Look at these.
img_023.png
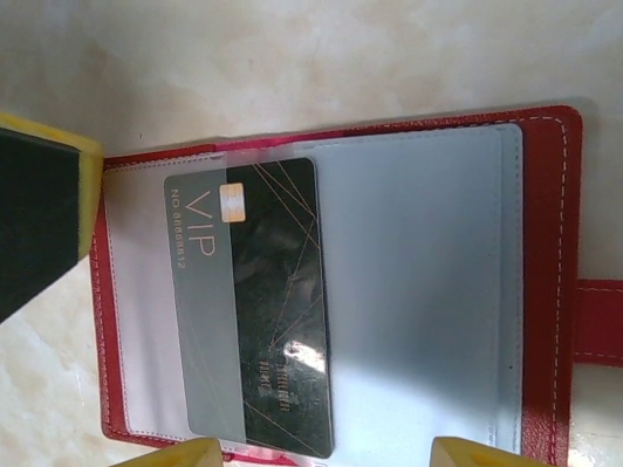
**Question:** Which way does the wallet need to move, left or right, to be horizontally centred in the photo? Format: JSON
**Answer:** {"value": "left"}

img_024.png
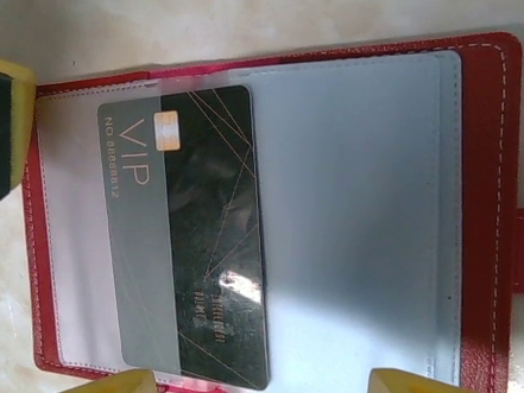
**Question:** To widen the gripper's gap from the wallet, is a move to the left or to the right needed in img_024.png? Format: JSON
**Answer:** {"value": "left"}

